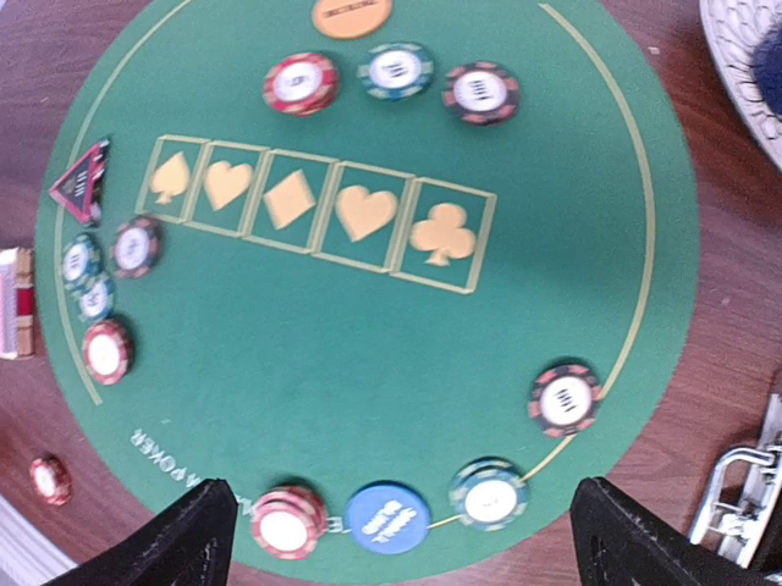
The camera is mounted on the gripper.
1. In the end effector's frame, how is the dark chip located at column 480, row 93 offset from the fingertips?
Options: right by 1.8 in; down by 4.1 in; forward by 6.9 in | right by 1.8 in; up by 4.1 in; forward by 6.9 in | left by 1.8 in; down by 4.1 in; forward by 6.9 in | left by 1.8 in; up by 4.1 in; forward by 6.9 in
right by 1.8 in; up by 4.1 in; forward by 6.9 in
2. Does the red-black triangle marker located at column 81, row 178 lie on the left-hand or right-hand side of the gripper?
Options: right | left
left
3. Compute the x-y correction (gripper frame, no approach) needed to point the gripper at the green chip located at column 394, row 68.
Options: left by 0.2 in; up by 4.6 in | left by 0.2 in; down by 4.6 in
left by 0.2 in; up by 4.6 in
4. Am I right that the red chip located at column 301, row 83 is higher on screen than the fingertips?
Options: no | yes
yes
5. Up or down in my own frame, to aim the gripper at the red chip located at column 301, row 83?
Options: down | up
up
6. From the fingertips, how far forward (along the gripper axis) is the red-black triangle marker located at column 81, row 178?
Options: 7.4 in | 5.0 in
7.4 in
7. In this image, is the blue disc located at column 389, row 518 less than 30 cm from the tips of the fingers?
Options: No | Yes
Yes
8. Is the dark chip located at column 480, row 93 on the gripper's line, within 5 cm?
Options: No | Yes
No
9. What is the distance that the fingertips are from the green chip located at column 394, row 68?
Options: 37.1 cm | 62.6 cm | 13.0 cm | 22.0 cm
22.0 cm
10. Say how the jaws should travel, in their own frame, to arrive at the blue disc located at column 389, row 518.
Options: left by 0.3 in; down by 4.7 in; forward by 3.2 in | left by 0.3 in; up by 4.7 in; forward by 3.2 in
left by 0.3 in; down by 4.7 in; forward by 3.2 in
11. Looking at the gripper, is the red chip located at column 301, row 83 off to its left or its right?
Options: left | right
left
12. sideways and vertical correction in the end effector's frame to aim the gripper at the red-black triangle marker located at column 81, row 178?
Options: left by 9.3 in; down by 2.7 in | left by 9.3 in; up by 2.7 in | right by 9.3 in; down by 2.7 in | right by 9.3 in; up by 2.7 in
left by 9.3 in; up by 2.7 in
